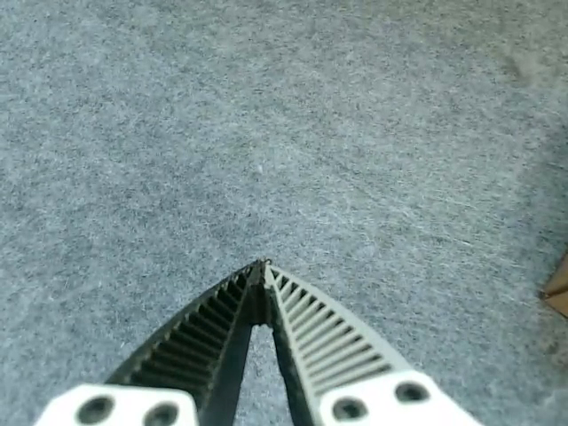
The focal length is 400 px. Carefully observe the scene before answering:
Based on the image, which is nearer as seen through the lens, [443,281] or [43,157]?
[443,281]

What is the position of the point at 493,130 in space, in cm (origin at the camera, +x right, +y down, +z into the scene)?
(13.0, -5.1, 25.0)

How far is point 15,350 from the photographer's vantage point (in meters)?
0.189

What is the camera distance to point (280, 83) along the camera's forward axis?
26.4cm

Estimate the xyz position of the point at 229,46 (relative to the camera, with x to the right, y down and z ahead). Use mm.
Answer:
(-38, -116, 278)

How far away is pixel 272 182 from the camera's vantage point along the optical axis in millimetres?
231

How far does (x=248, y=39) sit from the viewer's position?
0.922 ft

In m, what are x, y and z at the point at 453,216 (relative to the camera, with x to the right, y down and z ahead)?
(0.094, 0.002, 0.223)

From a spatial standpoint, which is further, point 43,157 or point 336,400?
point 43,157

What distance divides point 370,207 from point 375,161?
0.032m

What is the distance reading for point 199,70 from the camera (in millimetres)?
268

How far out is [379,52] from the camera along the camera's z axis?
27.8 centimetres

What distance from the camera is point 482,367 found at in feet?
0.620

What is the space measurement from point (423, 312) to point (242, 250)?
3.82 inches

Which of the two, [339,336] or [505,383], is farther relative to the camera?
[505,383]

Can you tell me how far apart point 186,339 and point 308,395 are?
0.032 metres

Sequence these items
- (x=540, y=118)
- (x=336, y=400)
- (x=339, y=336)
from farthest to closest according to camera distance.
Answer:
(x=540, y=118)
(x=339, y=336)
(x=336, y=400)

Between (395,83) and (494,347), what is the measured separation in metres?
0.169

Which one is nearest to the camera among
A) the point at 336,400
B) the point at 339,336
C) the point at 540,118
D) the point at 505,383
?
the point at 336,400

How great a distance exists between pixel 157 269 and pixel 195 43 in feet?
0.534

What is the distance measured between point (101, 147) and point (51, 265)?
74 millimetres

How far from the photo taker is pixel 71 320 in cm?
19.6

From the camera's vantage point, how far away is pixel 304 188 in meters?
0.229
